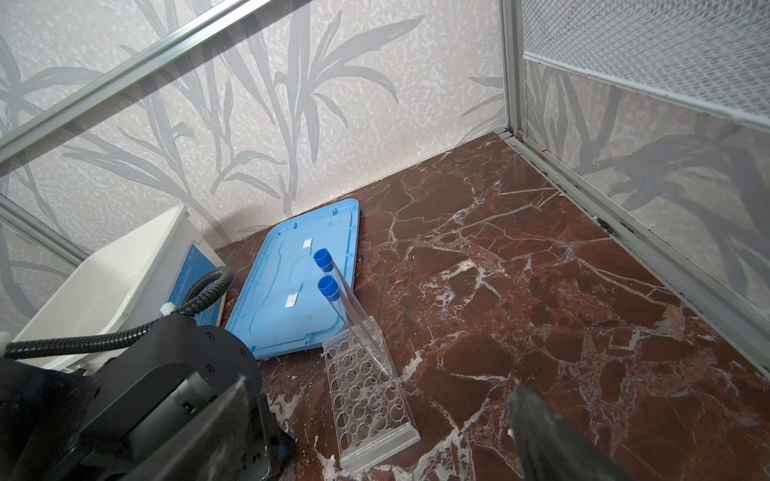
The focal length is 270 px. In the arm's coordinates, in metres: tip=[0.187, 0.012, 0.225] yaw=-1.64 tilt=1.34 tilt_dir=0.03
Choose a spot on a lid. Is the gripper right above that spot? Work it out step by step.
Lid: pixel (284, 319)
Where the gripper would land: below the picture
Error right in the picture ~ -0.248 m
Error up in the picture ~ 0.230 m
Picture right, in the arm's axes = (cos(yaw), sin(yaw)) = (cos(-1.64), sin(-1.64)) = (-0.069, -0.998)
Picture up, in the arm's axes = (-sin(yaw), cos(yaw)) = (0.998, -0.069)
Move = error right * picture right + error up * picture up = -0.248 * (-0.069, -0.998) + 0.230 * (0.998, -0.069) = (0.247, 0.232) m
Goal = tip + move = (0.187, 0.012) + (0.247, 0.232) = (0.434, 0.244) m
Length of the move = sqrt(0.247**2 + 0.232**2) = 0.339 m
Lined up (within 0.02 m)? 0.339 >= 0.02, so no
